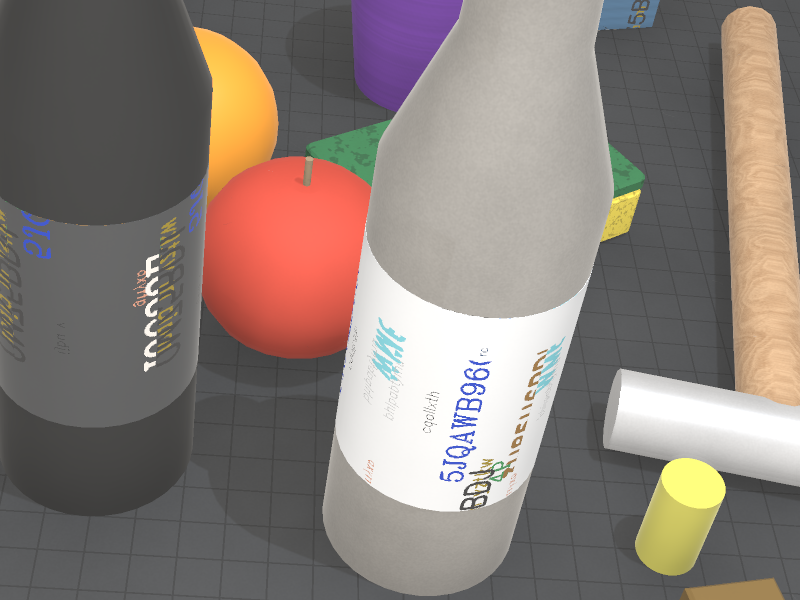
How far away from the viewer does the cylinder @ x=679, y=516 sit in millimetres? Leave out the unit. 436
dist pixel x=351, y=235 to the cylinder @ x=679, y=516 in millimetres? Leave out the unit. 133
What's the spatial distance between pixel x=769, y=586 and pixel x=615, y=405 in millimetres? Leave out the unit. 77
